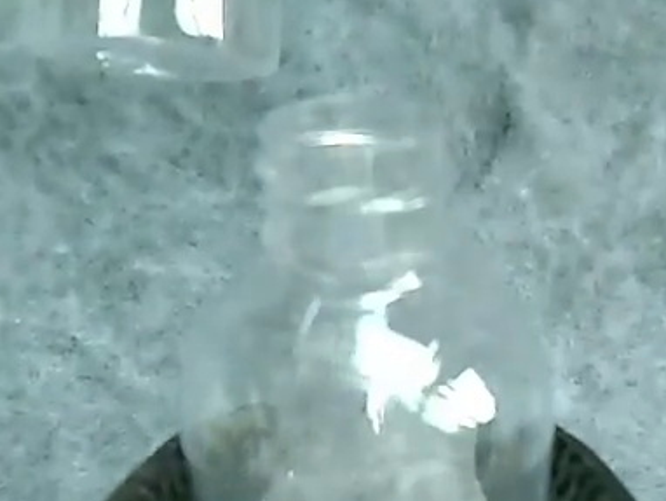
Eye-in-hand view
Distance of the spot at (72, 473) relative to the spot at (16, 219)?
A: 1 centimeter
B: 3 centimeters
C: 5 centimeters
C
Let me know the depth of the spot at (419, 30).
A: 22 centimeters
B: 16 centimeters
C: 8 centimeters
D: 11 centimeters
B
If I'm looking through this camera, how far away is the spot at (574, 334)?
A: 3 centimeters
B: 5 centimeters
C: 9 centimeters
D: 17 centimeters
D
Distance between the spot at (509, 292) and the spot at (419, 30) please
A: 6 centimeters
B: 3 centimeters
A
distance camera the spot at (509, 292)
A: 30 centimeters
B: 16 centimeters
B
